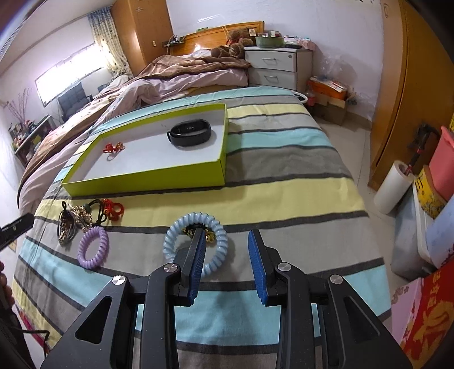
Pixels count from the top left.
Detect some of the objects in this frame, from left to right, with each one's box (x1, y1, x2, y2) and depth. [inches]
purple spiral bracelet: [77, 226, 109, 269], 6.4 in
black cord bracelet: [84, 199, 107, 226], 6.7 in
red string bracelet: [102, 199, 124, 221], 6.6 in
red string bracelet: [103, 142, 125, 153], 10.4 in
light blue spiral bracelet: [163, 212, 228, 277], 5.3 in
black smart wristband: [167, 119, 211, 147], 10.4 in
white nightstand: [245, 47, 312, 93], 34.9 in

